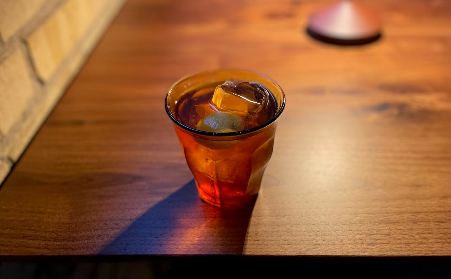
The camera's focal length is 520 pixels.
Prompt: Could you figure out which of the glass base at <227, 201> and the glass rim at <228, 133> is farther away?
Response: The glass base, by depth.

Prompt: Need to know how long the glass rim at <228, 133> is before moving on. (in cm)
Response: It measures roughly 8.5 centimetres.

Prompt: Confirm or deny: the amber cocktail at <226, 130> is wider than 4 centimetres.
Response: Yes.

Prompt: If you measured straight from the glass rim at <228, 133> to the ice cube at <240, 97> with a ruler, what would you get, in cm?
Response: Roughly 5.4 centimetres in a straight line.

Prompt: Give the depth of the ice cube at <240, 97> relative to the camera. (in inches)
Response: It's roughly 16.2 inches from the lens.

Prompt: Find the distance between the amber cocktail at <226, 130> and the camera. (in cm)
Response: Roughly 38.5 centimetres from the viewpoint.

